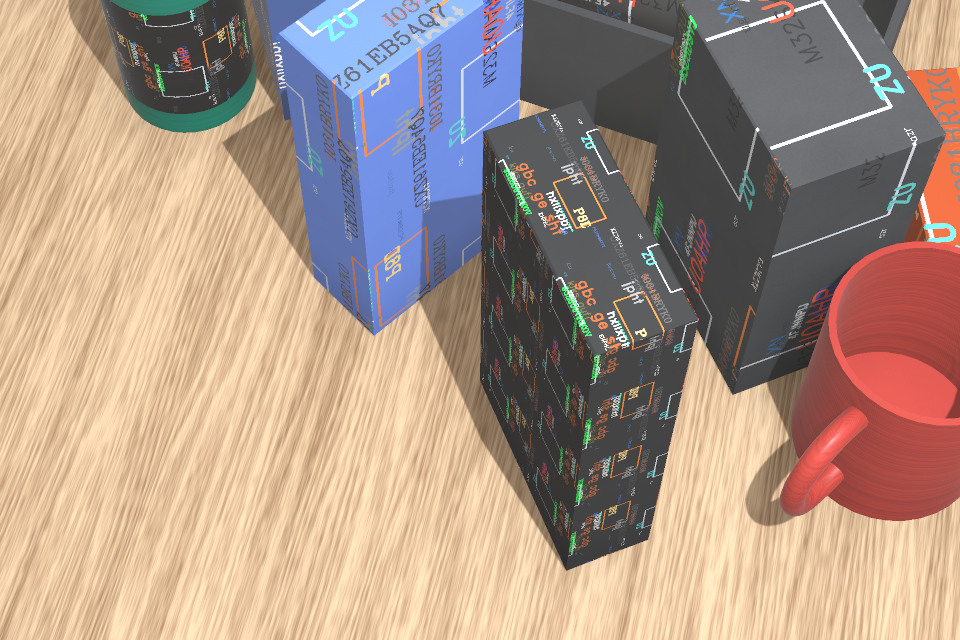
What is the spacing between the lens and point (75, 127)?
840 millimetres

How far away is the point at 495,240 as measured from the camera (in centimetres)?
65.2

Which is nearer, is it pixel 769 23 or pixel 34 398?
pixel 769 23

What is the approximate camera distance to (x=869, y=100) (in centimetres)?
65.0

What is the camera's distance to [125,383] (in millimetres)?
774

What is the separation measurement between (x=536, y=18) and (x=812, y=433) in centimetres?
22.1

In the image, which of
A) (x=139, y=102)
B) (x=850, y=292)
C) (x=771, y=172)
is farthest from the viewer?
(x=139, y=102)

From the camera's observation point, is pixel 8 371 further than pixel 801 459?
Yes

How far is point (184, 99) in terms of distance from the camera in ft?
2.679

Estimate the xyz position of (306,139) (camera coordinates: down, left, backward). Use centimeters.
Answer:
(-7.0, 6.8, -69.5)

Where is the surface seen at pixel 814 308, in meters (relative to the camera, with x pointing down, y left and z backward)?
(-0.005, -0.137, -0.729)

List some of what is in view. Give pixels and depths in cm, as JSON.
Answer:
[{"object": "mug", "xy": [900, 365], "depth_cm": 77.6}]

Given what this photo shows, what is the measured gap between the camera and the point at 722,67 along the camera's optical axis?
65.7 centimetres

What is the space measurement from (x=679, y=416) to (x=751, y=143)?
157 millimetres

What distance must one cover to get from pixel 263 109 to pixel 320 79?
207mm

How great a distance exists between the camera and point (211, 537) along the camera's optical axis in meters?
0.739

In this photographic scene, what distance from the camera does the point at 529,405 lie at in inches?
27.22

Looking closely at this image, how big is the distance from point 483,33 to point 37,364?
0.256 metres
